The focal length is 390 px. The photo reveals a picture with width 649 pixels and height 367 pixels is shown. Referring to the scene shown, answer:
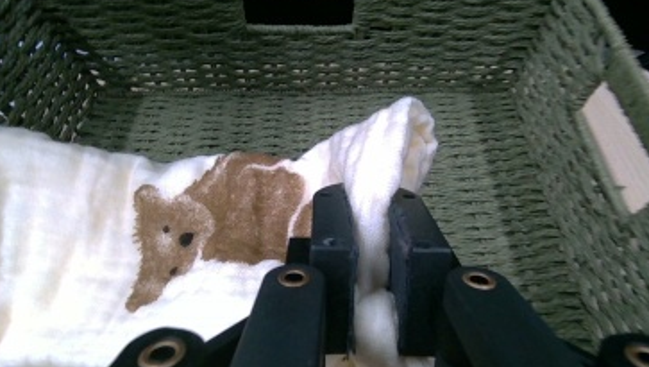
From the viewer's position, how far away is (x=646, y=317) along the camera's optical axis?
19.5 cm

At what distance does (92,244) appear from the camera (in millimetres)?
98

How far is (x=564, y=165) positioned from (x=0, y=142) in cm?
30.2

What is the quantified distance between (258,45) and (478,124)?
7.75 inches

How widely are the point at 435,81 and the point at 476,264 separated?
16.7 centimetres

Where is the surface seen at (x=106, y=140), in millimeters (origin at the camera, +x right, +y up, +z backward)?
(-182, 36, -323)

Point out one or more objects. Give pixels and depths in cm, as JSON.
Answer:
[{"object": "cloth", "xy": [217, 215], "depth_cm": 9.6}]

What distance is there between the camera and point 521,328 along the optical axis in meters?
0.054

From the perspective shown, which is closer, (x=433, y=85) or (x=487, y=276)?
(x=487, y=276)

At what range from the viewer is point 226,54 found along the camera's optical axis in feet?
1.044

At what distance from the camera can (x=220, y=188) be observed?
99 millimetres

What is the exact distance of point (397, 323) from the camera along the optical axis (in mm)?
78

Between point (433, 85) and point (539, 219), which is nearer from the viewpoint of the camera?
point (539, 219)

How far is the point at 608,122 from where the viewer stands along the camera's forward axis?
1.016 ft

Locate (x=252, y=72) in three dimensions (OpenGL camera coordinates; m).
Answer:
(-0.062, 0.095, -0.335)

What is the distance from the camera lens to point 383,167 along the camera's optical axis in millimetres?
91

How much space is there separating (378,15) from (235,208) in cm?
24.1

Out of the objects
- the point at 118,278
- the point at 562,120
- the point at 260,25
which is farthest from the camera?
the point at 260,25
